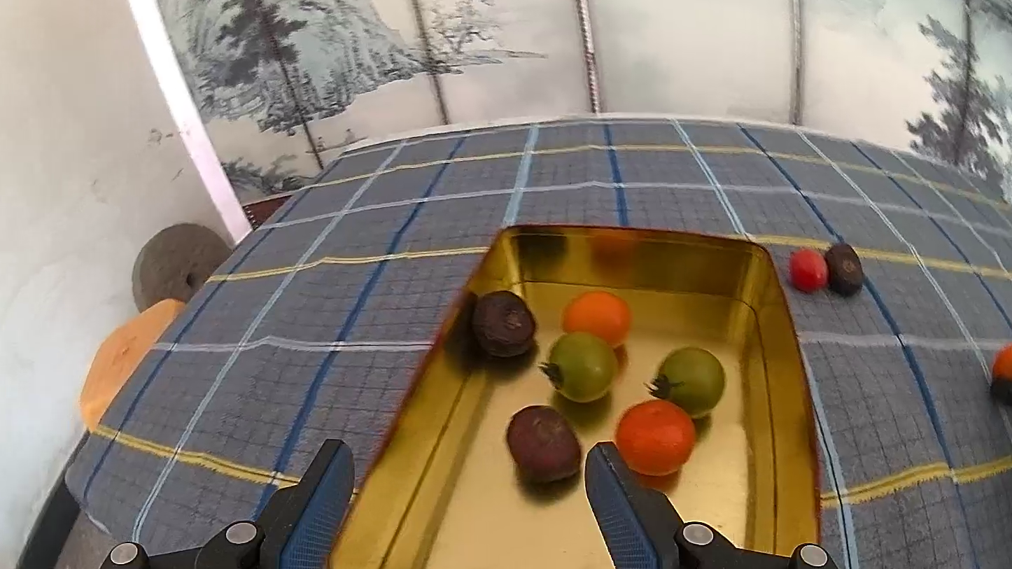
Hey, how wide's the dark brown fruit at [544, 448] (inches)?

Around 1.2in

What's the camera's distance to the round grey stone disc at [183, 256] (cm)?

Around 134.5cm

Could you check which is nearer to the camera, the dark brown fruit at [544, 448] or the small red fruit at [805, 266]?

The dark brown fruit

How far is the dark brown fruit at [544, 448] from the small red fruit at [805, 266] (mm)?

Around 231mm

